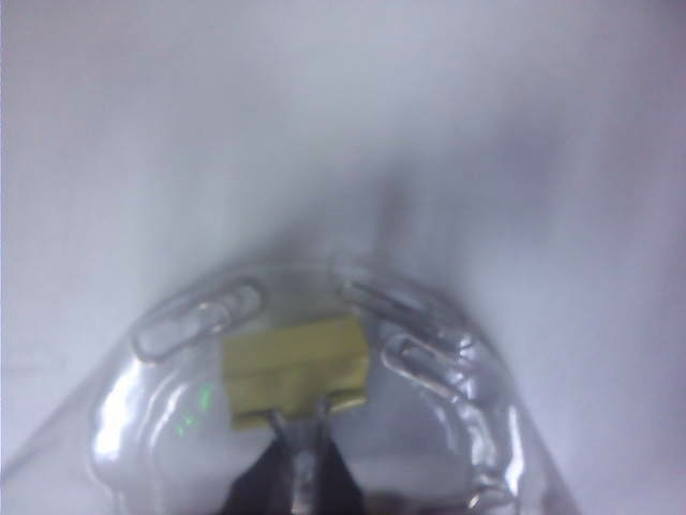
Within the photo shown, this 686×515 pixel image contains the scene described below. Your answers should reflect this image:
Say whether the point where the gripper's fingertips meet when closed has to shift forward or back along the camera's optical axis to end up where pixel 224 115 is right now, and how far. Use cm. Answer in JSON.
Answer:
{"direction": "back", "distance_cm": 1.9}

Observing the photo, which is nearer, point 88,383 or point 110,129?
point 110,129

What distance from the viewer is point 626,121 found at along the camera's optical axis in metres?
0.076

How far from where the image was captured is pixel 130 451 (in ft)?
0.365

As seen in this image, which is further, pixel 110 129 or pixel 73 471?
pixel 73 471

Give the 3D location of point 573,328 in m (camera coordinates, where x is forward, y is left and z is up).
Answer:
(0.089, -0.041, -0.013)

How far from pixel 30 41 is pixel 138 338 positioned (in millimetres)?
56

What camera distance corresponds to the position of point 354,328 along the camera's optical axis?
98 millimetres

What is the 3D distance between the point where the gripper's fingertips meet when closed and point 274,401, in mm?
13

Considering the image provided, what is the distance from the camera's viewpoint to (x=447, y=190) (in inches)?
3.16

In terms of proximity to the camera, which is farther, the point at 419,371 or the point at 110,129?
the point at 419,371

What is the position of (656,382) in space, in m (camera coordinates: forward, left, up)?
(0.093, -0.058, -0.024)

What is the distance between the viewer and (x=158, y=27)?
72 millimetres

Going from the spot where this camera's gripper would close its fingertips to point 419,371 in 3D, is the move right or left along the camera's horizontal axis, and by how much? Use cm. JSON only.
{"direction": "right", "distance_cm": 2.3}

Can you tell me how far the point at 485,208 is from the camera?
0.081 meters

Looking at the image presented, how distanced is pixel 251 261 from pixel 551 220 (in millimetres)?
52

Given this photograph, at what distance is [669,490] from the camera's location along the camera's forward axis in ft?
0.338

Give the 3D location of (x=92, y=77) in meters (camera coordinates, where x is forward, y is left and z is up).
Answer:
(0.075, 0.040, 0.028)

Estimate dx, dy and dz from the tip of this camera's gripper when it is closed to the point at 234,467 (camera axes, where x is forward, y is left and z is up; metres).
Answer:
(0.016, 0.018, -0.010)

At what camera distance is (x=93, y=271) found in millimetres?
86

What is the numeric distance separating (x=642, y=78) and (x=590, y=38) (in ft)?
0.035

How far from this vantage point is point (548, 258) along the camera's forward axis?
8.4 centimetres

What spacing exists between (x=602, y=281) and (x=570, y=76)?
1.40 inches

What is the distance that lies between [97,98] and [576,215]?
0.259ft
